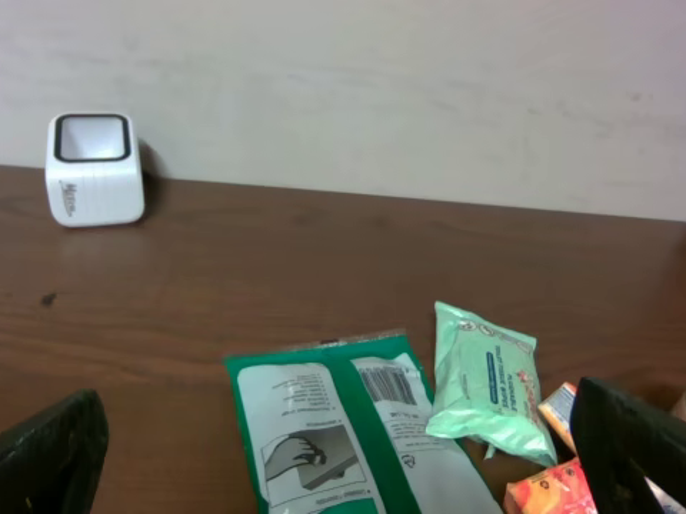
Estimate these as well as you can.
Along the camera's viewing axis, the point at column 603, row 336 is 41.7 cm out.
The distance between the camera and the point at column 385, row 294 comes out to 43.0 cm.
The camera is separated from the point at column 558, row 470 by 23.7 cm.
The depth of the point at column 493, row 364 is 31.0 cm.
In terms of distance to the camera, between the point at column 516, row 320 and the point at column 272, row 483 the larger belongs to the point at column 516, row 320.
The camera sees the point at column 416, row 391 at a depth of 30.9 cm.
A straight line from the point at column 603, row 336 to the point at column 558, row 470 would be 22.2 cm long.
